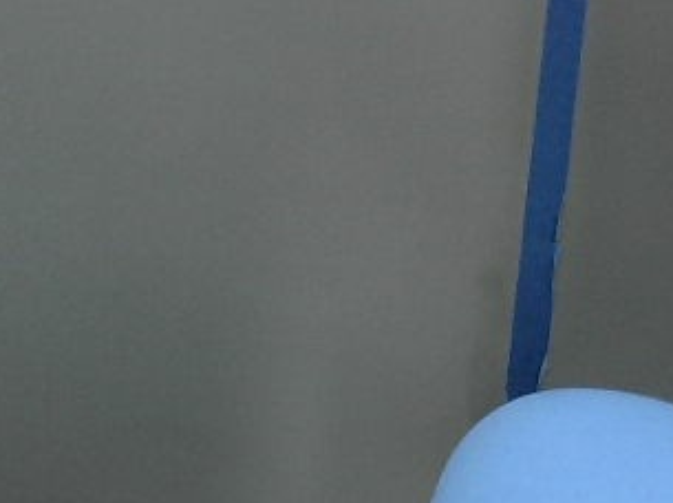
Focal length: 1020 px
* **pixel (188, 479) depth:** 231 millimeters.
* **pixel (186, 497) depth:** 231 millimeters.
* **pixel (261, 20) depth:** 230 millimeters.
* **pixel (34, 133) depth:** 225 millimeters.
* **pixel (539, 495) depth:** 161 millimeters.
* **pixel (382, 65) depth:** 233 millimeters.
